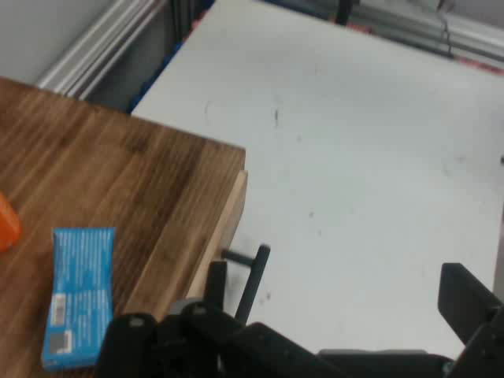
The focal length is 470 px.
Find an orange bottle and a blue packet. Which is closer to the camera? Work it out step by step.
Orange bottle: pixel (9, 220), depth ≈ 47.8 cm
Blue packet: pixel (79, 316), depth ≈ 42.4 cm
Comparison: 42.4 < 47.8
Closer: blue packet
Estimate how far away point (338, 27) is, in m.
0.931
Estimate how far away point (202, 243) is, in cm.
52.1
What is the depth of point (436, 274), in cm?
66.0
